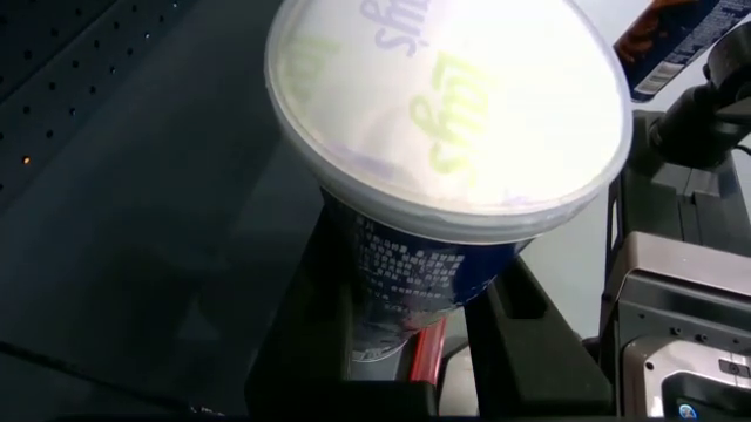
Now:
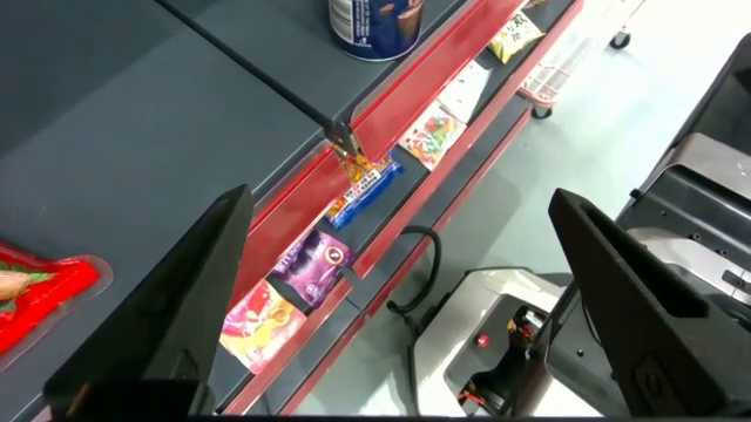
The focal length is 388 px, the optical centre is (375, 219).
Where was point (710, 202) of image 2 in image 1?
[672, 293]
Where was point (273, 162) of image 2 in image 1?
out of view
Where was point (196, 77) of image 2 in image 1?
out of view
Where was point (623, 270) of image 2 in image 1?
on the gripper
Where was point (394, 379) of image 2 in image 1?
out of view
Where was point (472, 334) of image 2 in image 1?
out of view
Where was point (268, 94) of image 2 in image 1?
out of view
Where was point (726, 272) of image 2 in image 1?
[720, 361]
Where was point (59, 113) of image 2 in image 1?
out of view
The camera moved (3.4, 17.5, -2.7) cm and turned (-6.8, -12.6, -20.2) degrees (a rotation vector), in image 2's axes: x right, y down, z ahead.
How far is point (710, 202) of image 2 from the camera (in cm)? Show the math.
Match in image 1: (672, 293)
Lens distortion: small
With the camera's turn undone = (672, 293) rotated by (6.8, 12.6, 20.2) degrees = (772, 389)
Parallax in y = 389 - 202 = 187 px
Pixels from centre = 389 - 219 = 170 px
Depth = (focal length · move down - pixels from centre · move ahead) / parallax = (388 · 17.5 - 170 · (-2.7)) / 187 = (6790 - (-459)) / 187 = 7249 / 187 = 38.8 cm
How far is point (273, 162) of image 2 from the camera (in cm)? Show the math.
Match in image 1: out of view, so can't triangulate
Depth by eye ≈ 23.5 cm
